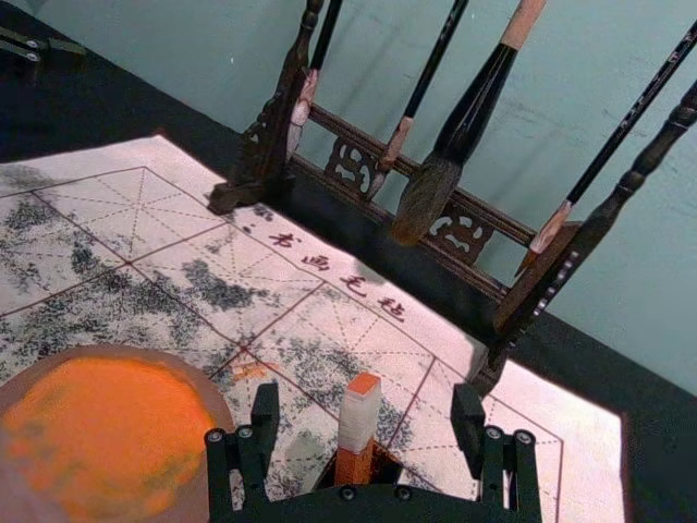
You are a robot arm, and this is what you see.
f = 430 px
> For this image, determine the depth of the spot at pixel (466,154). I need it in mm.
Approximately 275 mm
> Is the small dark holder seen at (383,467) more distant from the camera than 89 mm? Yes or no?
Yes
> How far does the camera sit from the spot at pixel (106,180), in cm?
Approximately 35 cm
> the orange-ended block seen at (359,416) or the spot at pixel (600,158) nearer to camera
The orange-ended block seen at (359,416)
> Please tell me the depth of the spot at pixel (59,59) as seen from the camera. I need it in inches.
Approximately 9 in
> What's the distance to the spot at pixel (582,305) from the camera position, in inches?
Approximately 17 in
